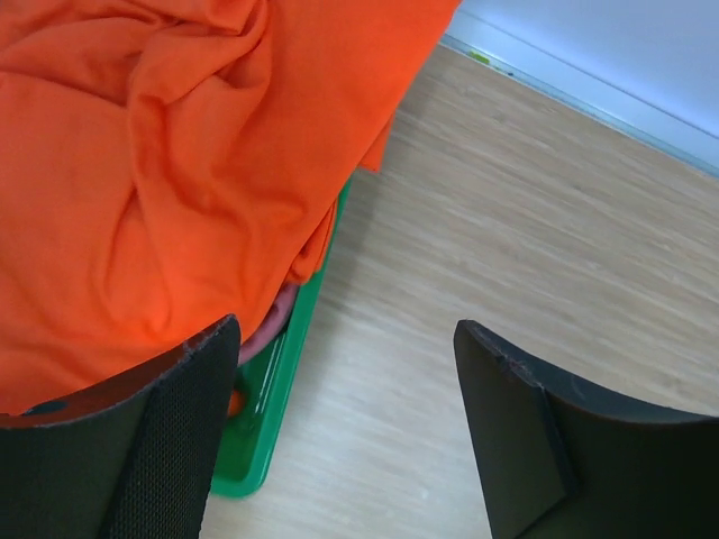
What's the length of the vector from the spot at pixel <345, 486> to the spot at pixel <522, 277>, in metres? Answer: Approximately 0.210 m
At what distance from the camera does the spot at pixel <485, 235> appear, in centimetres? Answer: Approximately 33.8 cm
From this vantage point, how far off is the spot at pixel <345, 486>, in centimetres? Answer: Approximately 33.5 cm
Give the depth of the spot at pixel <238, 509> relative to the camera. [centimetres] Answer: Approximately 33.0 cm
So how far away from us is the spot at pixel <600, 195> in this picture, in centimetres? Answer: Approximately 34.3 cm
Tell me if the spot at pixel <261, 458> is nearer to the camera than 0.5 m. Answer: Yes
